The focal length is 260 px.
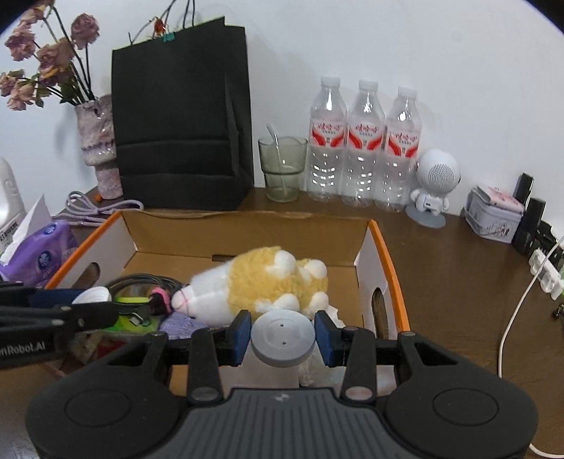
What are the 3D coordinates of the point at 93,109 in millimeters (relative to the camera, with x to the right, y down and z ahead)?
(-383, -293, 365)

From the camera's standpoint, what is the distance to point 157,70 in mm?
320

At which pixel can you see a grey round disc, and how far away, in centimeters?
(282, 340), 12.3 centimeters

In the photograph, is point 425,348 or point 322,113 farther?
point 322,113

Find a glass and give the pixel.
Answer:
[282,169]

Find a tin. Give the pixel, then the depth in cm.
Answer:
[494,215], 36.2 cm

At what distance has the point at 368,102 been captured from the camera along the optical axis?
35.9 centimetres

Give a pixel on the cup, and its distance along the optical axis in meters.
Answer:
[92,294], 0.160 meters

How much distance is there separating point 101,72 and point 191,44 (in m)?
0.352

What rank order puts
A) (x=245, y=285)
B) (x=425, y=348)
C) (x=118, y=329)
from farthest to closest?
(x=118, y=329) → (x=245, y=285) → (x=425, y=348)

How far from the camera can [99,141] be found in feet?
1.347

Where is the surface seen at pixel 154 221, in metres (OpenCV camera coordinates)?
(-0.167, -0.042, 0.311)

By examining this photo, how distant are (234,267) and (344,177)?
1.045ft

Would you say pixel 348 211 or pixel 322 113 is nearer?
pixel 322 113

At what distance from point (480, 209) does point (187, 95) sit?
1.798 feet

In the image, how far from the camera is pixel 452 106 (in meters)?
0.341

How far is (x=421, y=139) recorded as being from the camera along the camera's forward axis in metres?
0.399

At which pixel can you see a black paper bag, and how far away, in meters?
[179,117], 0.362 meters

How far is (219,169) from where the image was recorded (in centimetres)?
40.5

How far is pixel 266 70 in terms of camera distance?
1.273 ft

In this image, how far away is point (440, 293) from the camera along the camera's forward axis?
0.289m

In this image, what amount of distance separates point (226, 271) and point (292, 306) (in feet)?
0.188
